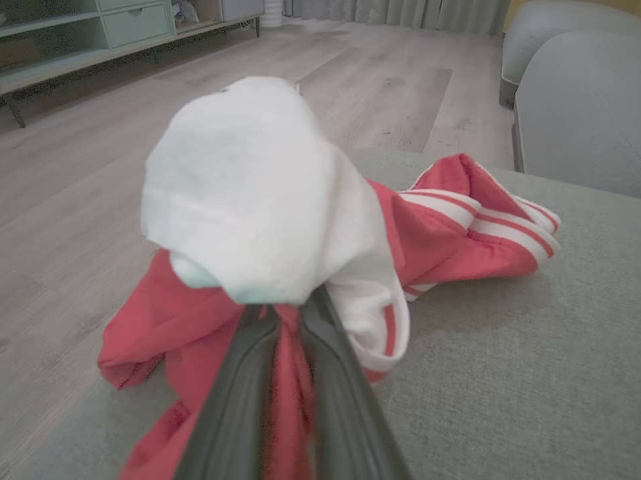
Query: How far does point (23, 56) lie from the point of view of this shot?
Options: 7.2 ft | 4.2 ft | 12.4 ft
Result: 4.2 ft
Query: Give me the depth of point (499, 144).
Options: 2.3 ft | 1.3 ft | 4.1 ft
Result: 4.1 ft
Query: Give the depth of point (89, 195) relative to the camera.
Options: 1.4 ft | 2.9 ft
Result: 2.9 ft
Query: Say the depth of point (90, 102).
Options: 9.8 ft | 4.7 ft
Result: 4.7 ft
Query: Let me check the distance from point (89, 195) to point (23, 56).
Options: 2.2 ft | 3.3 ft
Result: 3.3 ft
